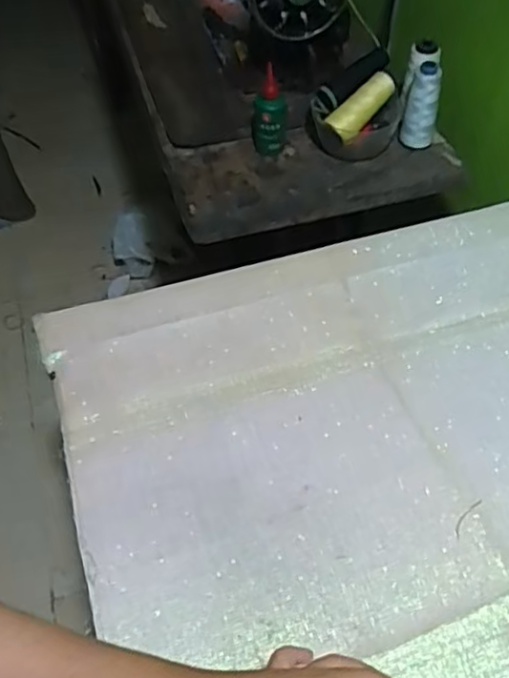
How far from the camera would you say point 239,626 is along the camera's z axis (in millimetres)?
508

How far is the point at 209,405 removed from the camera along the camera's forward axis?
0.641 meters

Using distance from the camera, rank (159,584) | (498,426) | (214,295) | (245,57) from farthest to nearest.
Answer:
(245,57) → (214,295) → (498,426) → (159,584)

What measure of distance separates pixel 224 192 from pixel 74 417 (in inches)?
14.39

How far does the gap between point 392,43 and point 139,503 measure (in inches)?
29.37

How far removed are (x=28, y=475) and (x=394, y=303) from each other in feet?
3.255

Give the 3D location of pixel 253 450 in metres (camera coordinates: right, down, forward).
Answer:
(0.000, 0.105, 0.606)

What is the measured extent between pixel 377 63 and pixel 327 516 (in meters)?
0.599

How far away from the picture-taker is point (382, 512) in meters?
0.561

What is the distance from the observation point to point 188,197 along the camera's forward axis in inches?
32.72

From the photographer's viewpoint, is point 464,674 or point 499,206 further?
point 499,206

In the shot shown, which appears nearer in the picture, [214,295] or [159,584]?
[159,584]

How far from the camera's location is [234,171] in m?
0.859

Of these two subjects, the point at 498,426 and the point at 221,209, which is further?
the point at 221,209

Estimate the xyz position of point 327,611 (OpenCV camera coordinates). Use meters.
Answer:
(0.059, 0.218, 0.510)

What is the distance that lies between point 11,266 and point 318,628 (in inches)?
59.65

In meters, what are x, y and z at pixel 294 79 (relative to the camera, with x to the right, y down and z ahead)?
(0.059, -0.373, 0.921)

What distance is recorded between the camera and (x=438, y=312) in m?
0.689

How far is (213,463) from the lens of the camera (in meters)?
0.599

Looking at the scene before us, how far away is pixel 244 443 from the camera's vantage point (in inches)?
24.10

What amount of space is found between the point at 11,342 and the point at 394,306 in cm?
122.3

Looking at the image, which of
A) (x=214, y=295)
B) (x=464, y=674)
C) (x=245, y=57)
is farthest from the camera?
(x=245, y=57)

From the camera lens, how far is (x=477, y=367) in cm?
64.8
